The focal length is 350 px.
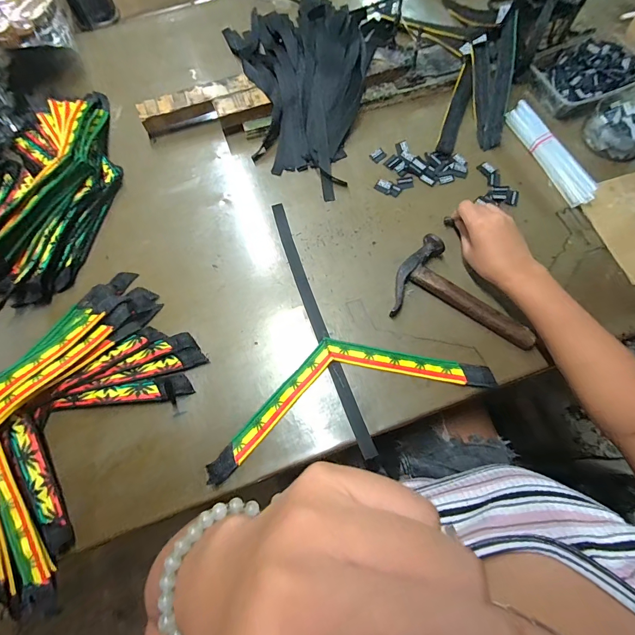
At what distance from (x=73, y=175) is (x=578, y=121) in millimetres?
763

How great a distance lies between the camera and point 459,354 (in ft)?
1.454

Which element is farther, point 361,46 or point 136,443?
point 361,46

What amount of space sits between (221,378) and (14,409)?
0.761 ft

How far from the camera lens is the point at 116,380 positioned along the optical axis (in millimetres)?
438

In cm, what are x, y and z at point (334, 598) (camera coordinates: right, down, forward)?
(0.4, 5.9, 7.3)

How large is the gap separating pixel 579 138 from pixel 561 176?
0.102 meters

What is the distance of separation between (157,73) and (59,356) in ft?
1.843

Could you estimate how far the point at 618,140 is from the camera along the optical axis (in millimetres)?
516

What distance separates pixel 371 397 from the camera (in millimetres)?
429

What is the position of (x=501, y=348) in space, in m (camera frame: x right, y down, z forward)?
(0.237, 0.040, 0.451)

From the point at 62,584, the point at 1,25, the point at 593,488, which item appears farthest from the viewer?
the point at 593,488

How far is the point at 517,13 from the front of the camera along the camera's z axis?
1.744 ft

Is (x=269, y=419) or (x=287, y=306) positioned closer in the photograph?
(x=269, y=419)

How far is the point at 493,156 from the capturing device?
550mm

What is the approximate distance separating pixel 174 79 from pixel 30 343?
0.530 m

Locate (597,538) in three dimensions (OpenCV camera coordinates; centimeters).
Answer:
(17.9, 14.1, 22.3)

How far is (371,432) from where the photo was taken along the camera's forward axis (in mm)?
416

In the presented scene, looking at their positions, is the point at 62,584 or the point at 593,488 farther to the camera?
the point at 593,488

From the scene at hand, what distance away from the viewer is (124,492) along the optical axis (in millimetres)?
401

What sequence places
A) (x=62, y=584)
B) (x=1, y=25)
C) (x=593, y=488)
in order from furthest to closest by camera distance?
(x=593, y=488), (x=1, y=25), (x=62, y=584)

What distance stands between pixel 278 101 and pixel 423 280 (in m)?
0.358

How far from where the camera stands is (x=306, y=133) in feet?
1.760
